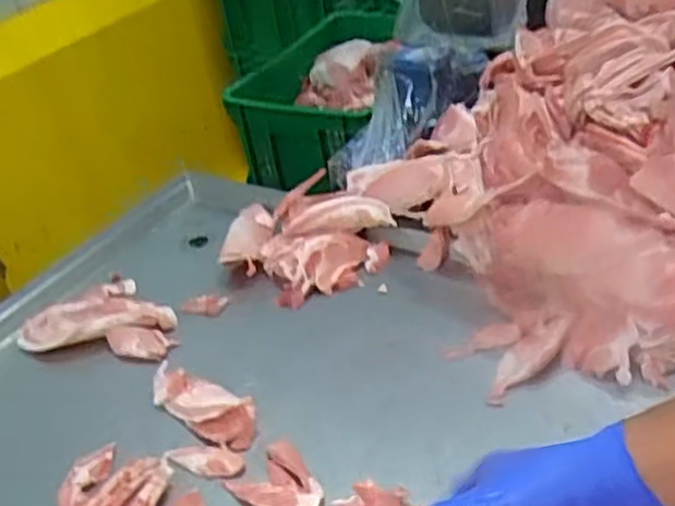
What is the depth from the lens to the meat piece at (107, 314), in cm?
96.1
